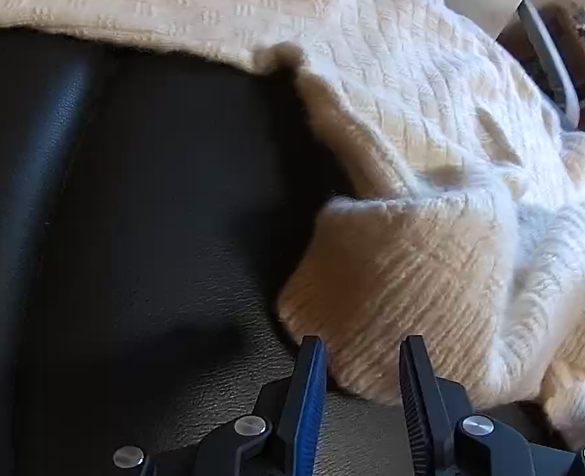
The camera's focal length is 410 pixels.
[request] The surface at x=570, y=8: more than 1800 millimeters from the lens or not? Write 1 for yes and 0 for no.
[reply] 0
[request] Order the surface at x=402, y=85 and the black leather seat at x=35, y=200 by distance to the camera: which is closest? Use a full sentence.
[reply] In the comparison between the surface at x=402, y=85 and the black leather seat at x=35, y=200, the closer to the camera is the black leather seat at x=35, y=200.
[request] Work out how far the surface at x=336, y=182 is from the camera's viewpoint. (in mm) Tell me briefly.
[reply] The depth at the surface at x=336, y=182 is 231 millimeters.
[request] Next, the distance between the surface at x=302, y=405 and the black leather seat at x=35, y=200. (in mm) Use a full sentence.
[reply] The estimated distance from the black leather seat at x=35, y=200 to the surface at x=302, y=405 is 146 millimeters.
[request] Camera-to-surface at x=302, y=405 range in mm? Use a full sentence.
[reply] Looking through the camera, the surface at x=302, y=405 is about 85 millimeters away.
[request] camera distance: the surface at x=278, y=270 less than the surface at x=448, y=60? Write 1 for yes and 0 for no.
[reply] 1
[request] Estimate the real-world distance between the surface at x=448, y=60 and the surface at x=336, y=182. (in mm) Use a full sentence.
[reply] The vector from the surface at x=448, y=60 to the surface at x=336, y=182 has a length of 214 millimeters.
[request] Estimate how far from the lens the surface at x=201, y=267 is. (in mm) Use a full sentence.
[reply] In this image, the depth of the surface at x=201, y=267 is roughly 180 millimeters.
